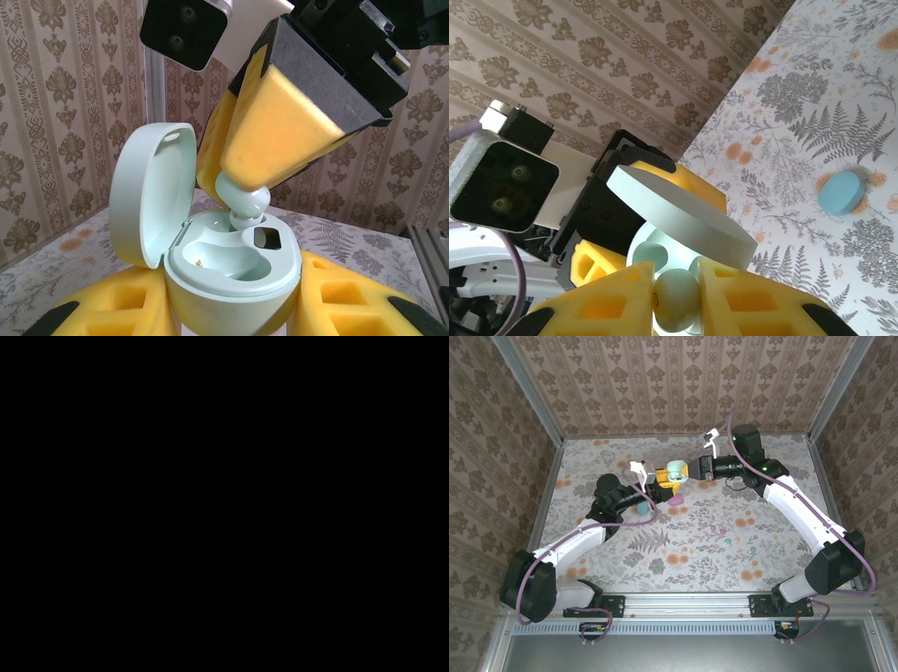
Which one is closer to the lens, the point at (789, 140) or the mint earbud seen at (676, 297), in this image?
Answer:
The mint earbud seen at (676, 297).
I'm wondering how far the point at (642, 97) is from the mint earbud seen at (676, 297).
Answer:
65.5 cm.
How far is it from the point at (523, 34) over to the blue case seen at (842, 192)?
Answer:
62.2 cm.
Which is closer to the camera if you compare the point at (565, 173) and the point at (642, 97)?
Answer:
The point at (565, 173).
Is the point at (576, 298) located more distant from the camera compared to the blue case seen at (842, 192)? Reply YES or NO.
Answer:
NO.
